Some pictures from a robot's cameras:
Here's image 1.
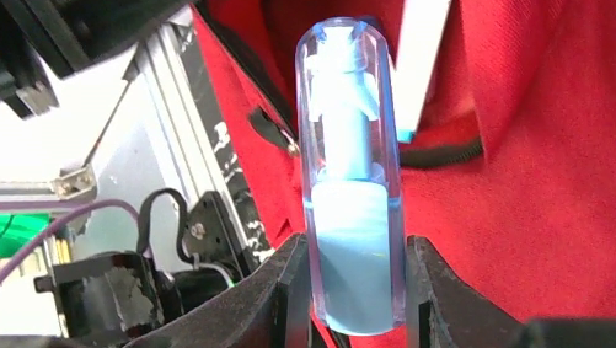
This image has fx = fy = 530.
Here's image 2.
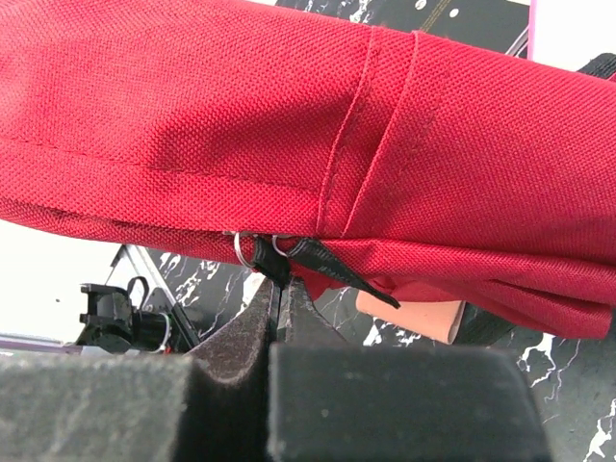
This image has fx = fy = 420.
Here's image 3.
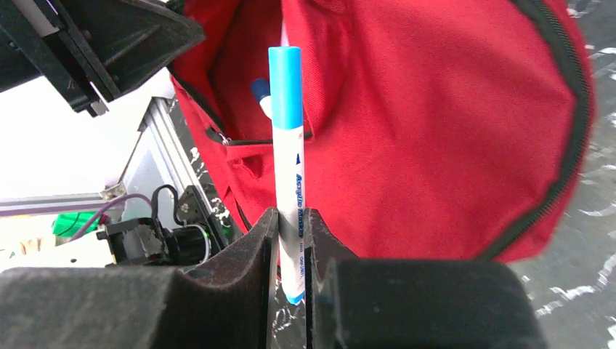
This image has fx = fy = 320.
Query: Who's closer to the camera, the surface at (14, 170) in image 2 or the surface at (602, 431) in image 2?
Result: the surface at (14, 170) in image 2
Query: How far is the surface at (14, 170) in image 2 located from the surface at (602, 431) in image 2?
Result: 365 mm
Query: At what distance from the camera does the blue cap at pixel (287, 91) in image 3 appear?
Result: 118 mm
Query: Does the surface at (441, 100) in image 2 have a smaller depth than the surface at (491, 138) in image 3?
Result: yes
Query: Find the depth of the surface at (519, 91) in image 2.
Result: 123 mm
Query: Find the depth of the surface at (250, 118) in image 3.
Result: 349 mm
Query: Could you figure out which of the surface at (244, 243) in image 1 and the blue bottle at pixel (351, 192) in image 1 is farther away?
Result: the surface at (244, 243) in image 1
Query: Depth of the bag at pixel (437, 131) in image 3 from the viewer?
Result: 207 mm
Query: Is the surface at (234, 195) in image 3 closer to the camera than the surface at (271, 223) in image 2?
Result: no
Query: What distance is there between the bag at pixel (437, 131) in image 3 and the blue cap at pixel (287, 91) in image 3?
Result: 129 mm
